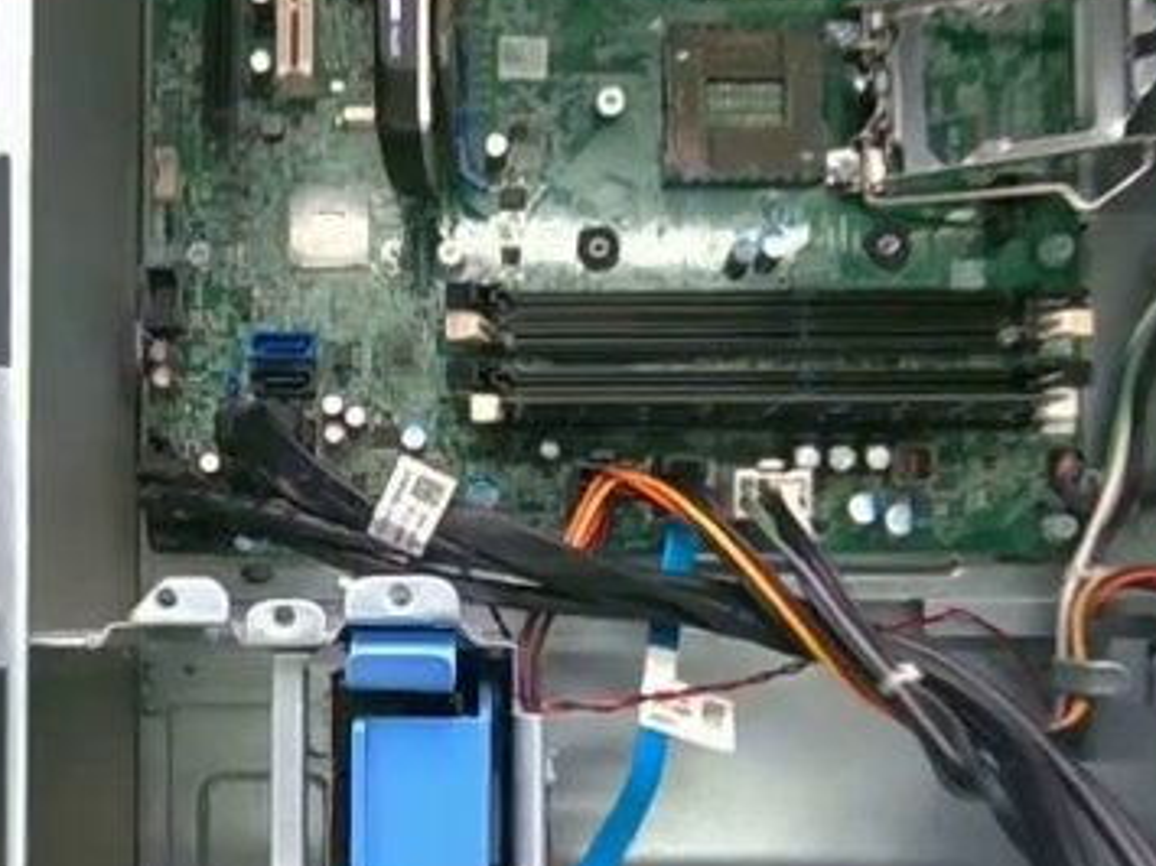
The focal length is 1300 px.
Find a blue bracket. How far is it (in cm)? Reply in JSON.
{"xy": [418, 769], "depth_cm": 20.0}
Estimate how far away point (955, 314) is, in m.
0.33
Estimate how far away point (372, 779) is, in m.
0.20
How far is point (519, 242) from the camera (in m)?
0.34
